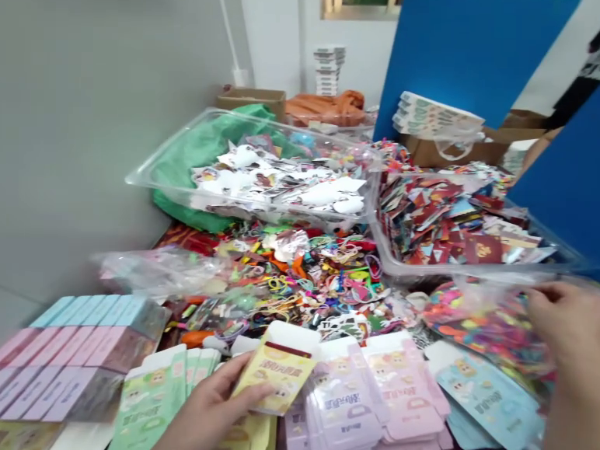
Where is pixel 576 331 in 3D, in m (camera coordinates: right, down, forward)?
(0.272, 0.138, 0.200)

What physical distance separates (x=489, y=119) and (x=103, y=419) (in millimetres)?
1609

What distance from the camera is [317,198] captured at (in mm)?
519

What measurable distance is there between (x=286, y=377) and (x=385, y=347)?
0.17 m

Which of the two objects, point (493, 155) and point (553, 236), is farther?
point (493, 155)

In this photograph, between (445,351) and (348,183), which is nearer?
(445,351)

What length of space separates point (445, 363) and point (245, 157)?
2.191 ft

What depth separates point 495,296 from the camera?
0.32 meters

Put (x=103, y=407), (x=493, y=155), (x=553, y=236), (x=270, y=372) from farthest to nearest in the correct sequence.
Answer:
(x=493, y=155)
(x=553, y=236)
(x=103, y=407)
(x=270, y=372)

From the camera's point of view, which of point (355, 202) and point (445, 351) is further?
point (355, 202)

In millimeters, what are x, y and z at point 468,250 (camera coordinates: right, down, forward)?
(320, 65, 432)

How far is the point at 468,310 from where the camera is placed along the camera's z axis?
0.30 m

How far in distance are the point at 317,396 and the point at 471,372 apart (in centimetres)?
21.8

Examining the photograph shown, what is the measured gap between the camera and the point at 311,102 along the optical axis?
1601 millimetres

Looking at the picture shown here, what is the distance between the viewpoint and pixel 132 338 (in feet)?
1.17

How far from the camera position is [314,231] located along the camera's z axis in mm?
549

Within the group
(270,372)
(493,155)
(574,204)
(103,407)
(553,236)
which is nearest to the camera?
(270,372)

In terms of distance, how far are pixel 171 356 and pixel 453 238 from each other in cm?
54.9

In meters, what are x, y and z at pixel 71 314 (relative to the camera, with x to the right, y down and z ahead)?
(-0.346, 0.183, 0.376)

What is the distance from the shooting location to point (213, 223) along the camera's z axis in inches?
24.86

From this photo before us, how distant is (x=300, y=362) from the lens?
9.55 inches

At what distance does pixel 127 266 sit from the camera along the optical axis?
0.42 metres

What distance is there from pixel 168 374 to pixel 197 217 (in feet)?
1.48
